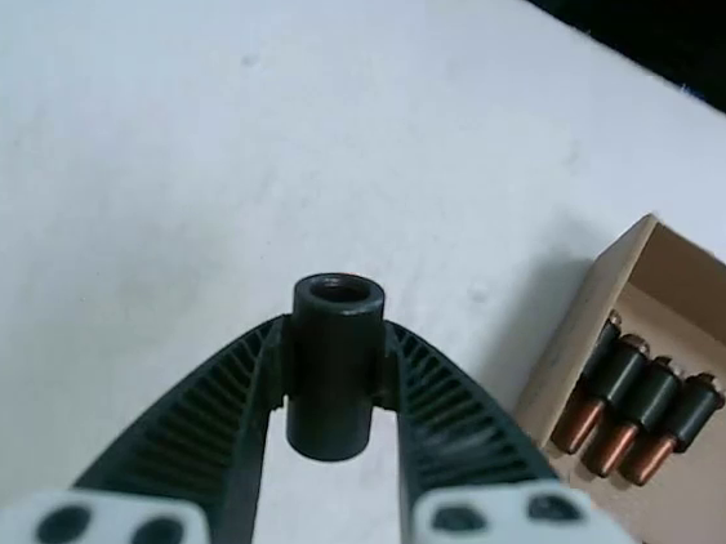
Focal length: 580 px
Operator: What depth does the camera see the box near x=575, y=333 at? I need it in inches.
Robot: Looks like 11.3 inches.
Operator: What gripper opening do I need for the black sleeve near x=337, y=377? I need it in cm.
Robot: 2.0 centimeters wide.
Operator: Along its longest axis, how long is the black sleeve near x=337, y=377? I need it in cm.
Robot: That's around 4.3 centimeters.
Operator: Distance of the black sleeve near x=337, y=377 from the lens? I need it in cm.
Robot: Estimated at 12.6 centimeters.
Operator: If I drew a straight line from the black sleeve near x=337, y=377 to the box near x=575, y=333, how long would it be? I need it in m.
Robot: About 0.197 meters.
